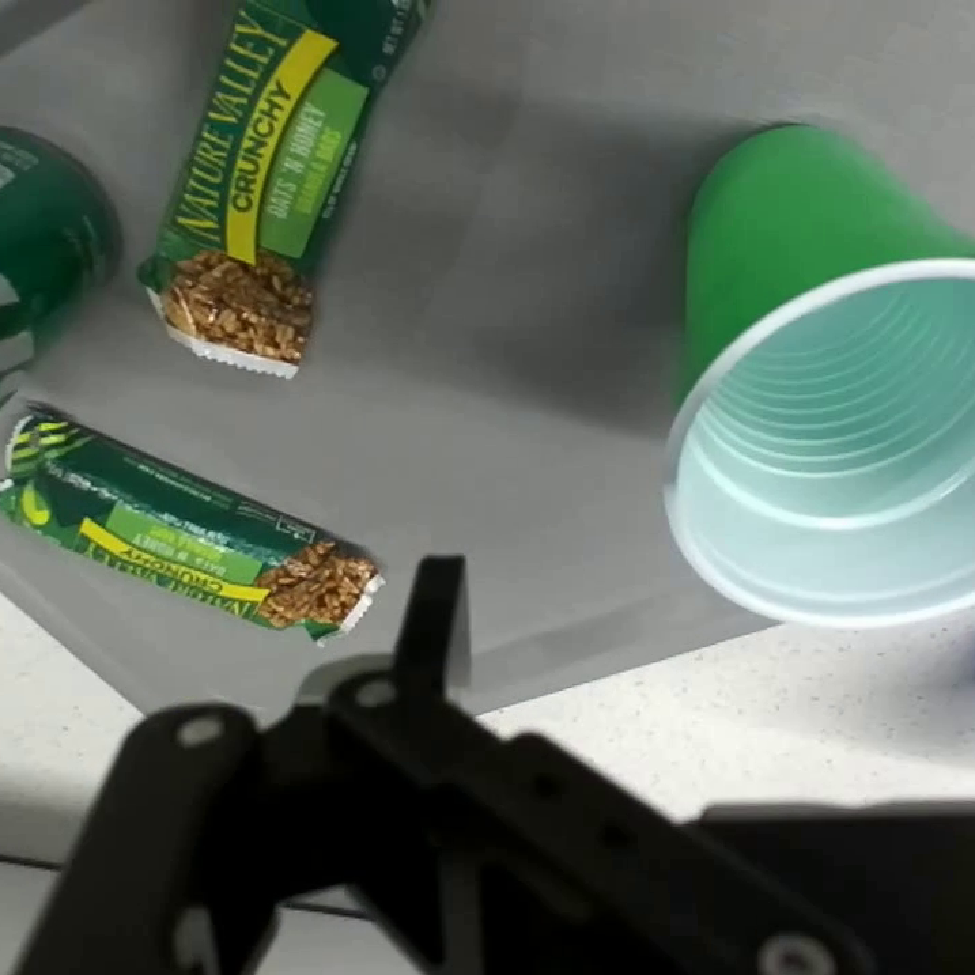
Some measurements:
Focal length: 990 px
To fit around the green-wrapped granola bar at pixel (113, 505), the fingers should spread 4.1 centimeters.
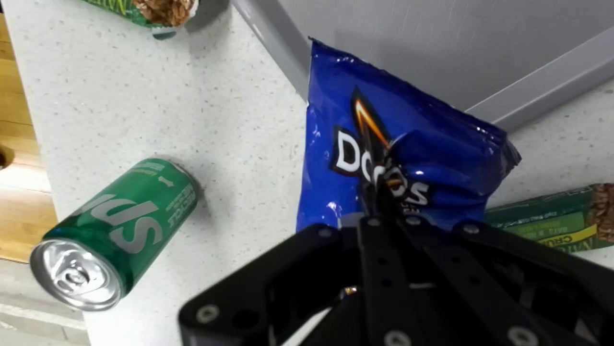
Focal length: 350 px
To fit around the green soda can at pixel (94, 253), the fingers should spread 5.3 centimeters.
